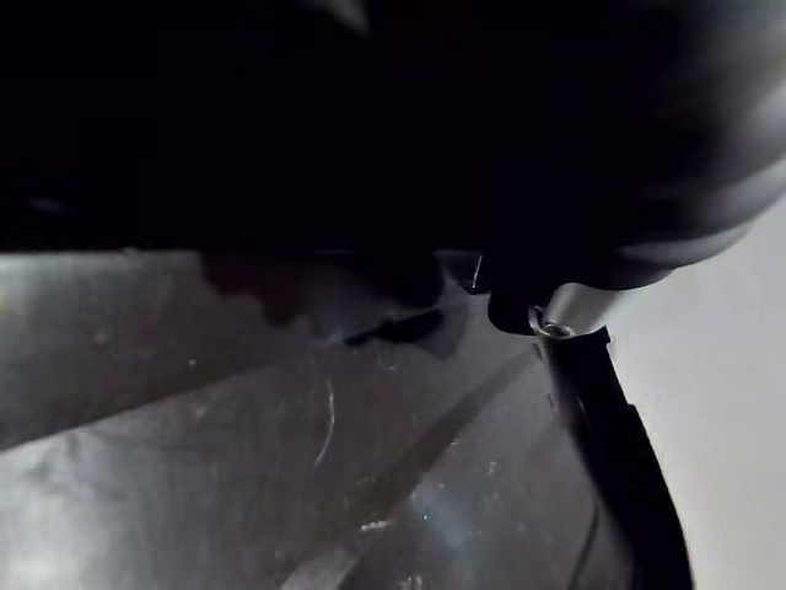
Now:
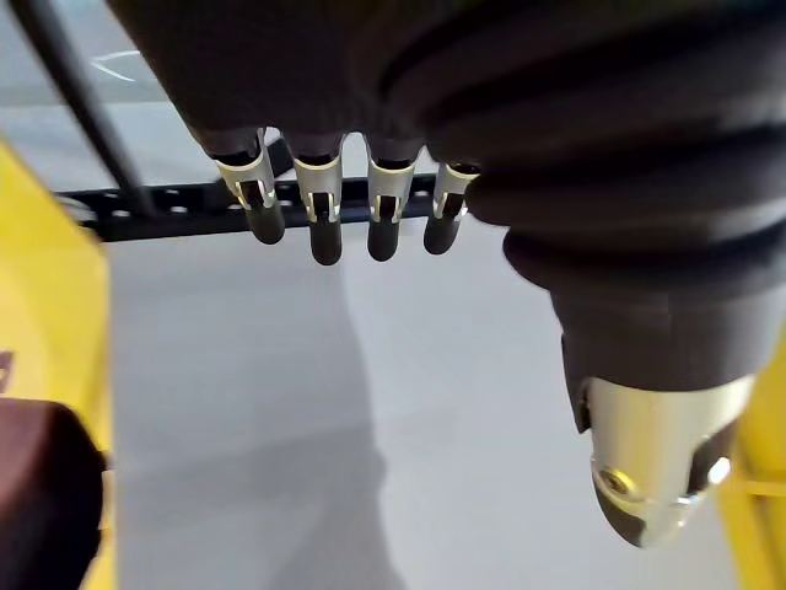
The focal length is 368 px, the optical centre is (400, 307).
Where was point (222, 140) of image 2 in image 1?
on the gripper
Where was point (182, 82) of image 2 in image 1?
on the gripper
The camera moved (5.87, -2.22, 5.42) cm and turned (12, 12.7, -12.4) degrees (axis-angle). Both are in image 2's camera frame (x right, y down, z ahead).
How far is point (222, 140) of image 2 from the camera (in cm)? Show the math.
Match in image 1: it moves with the camera, so can't triangulate
Depth by eye ~ 9.1 cm
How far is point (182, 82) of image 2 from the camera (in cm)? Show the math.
Match in image 1: it moves with the camera, so can't triangulate
Depth by eye ~ 6.8 cm
